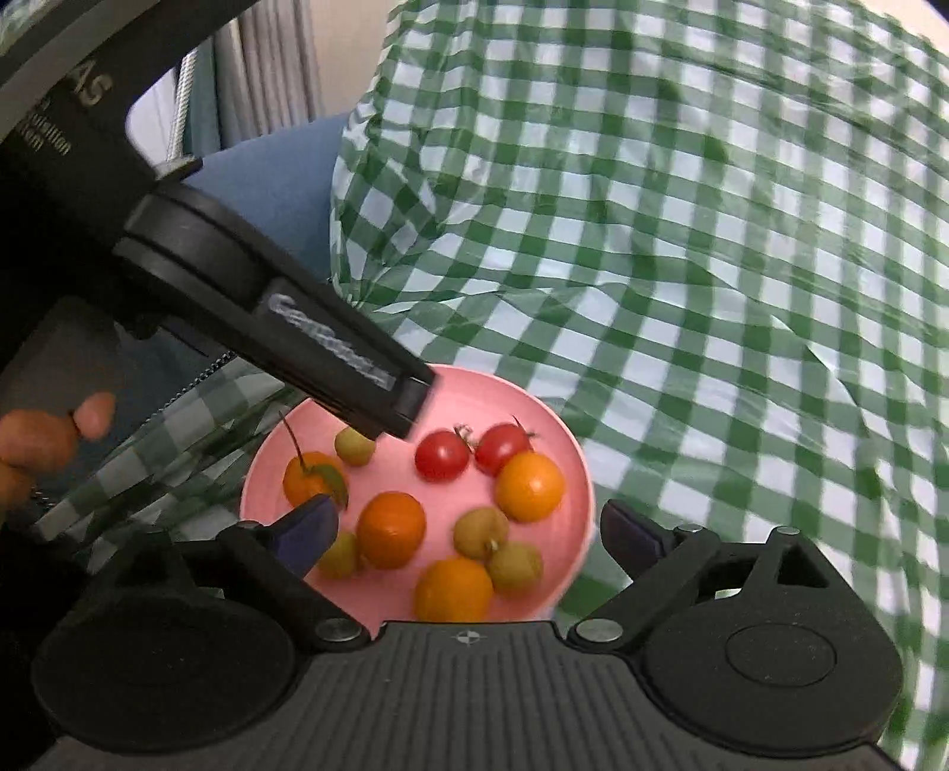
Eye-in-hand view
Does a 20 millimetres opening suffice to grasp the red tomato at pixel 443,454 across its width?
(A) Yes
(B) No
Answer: B
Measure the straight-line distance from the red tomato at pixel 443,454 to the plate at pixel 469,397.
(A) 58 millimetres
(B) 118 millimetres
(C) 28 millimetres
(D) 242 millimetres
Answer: A
